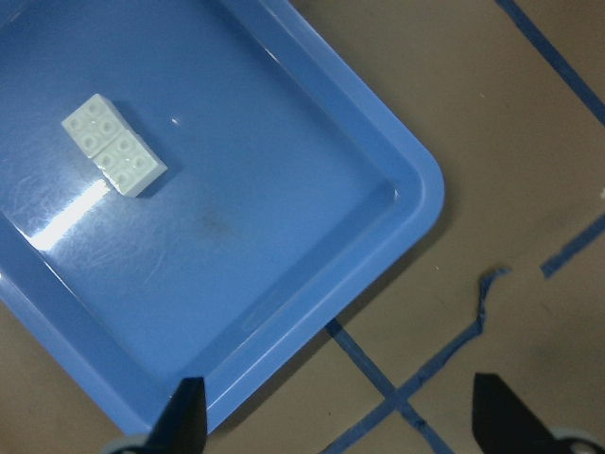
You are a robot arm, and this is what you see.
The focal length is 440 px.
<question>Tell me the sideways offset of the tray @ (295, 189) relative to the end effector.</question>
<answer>19 millimeters left</answer>
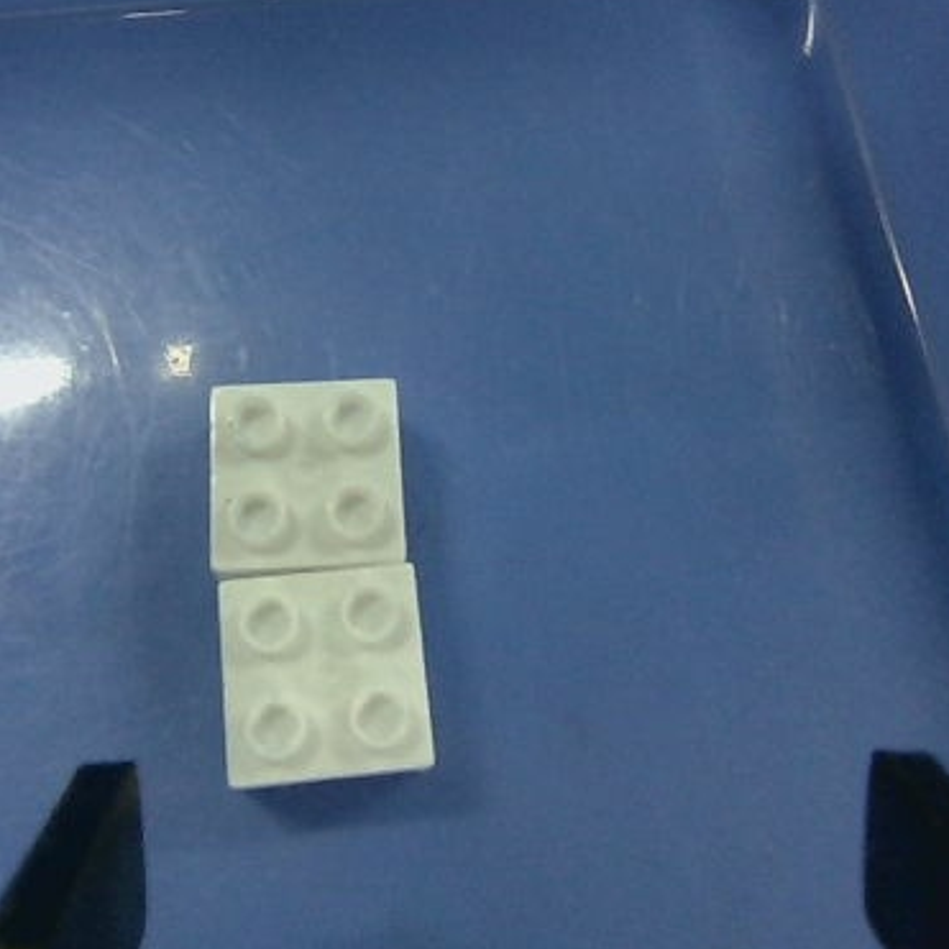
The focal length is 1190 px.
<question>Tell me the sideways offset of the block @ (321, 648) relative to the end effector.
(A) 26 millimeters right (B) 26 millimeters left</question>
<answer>(B)</answer>
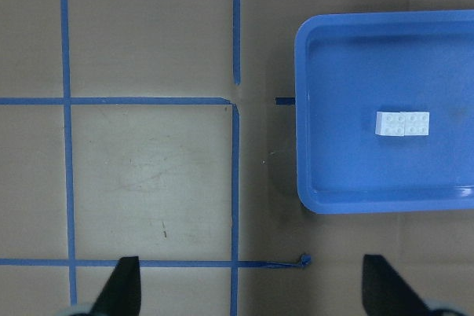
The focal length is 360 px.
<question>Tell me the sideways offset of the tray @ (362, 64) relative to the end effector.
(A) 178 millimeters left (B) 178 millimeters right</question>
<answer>(B)</answer>
